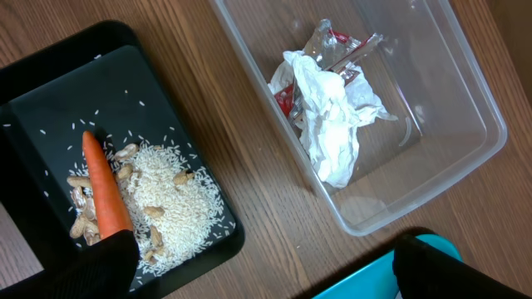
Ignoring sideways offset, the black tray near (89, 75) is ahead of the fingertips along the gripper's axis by 230 mm.
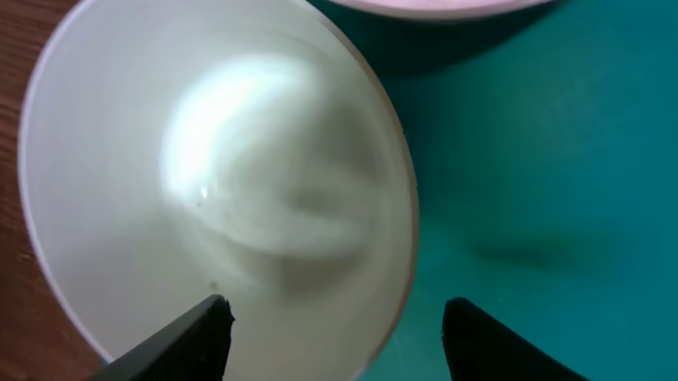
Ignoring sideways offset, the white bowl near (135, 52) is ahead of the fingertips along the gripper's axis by 32 mm.
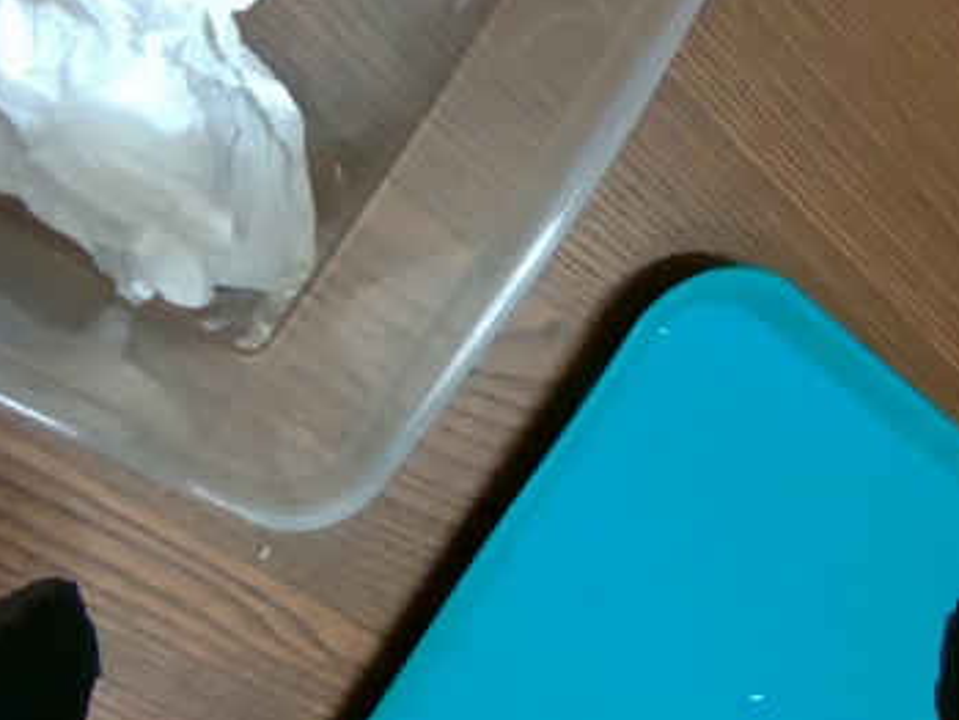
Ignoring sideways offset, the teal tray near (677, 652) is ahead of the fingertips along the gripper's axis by 183 mm.
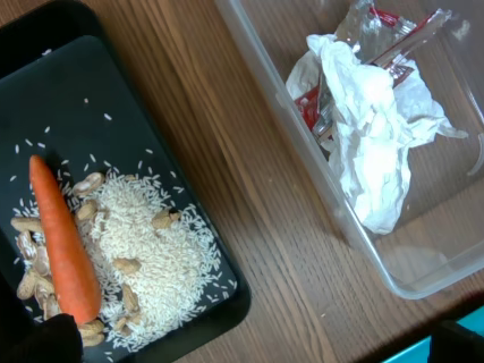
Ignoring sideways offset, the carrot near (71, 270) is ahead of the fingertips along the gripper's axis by 159 mm.
